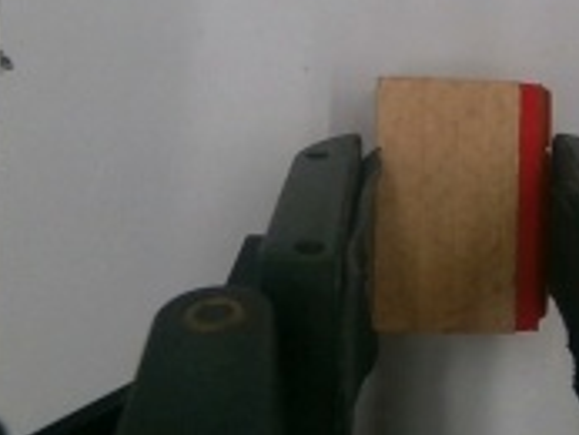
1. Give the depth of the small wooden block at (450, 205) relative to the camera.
8.6 cm or so.
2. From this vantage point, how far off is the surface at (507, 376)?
It's roughly 11.8 cm from the lens.
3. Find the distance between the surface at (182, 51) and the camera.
12.0 cm or so.
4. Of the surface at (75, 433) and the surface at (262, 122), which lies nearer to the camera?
The surface at (75, 433), it seems.
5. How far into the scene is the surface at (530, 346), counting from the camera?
It's about 11.7 cm away.
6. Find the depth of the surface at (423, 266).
Close to 8.9 cm.
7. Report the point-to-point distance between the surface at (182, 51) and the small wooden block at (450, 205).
It's about 5.6 cm.
